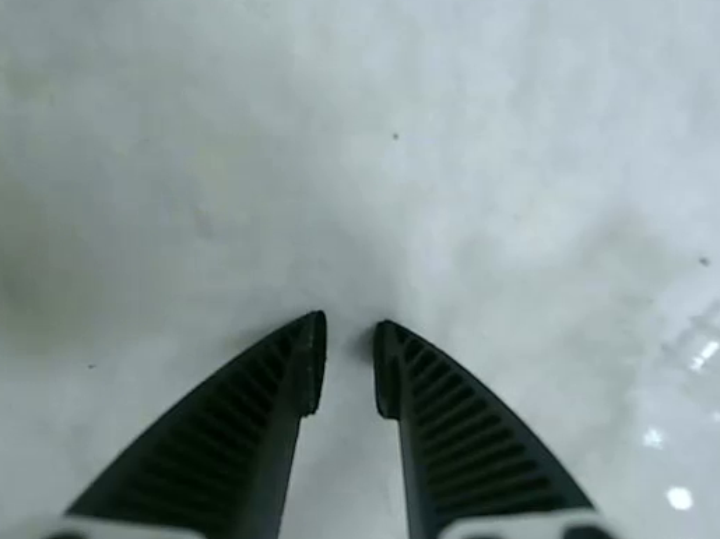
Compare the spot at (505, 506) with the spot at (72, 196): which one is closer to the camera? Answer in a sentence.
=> The nearer one is the spot at (505, 506).
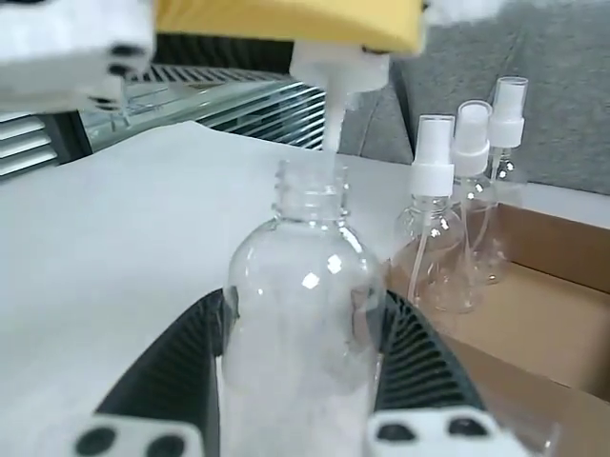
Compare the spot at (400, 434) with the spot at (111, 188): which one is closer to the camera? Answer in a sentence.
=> The nearer one is the spot at (400, 434).
